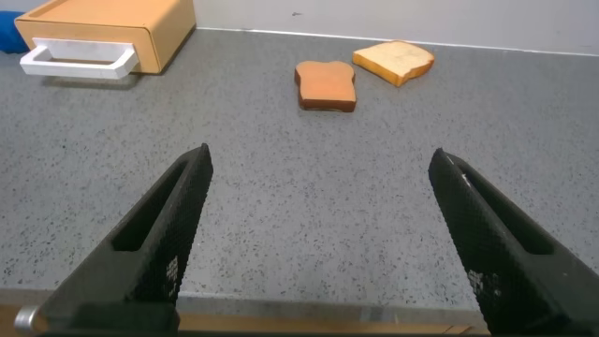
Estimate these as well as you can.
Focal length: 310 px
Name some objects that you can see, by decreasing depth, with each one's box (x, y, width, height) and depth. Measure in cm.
- yellow bread slice: [353, 41, 81, 46]; 53.0 cm
- orange box with handle: [15, 0, 181, 73]; 45.8 cm
- brown toast slice: [295, 61, 62, 51]; 45.5 cm

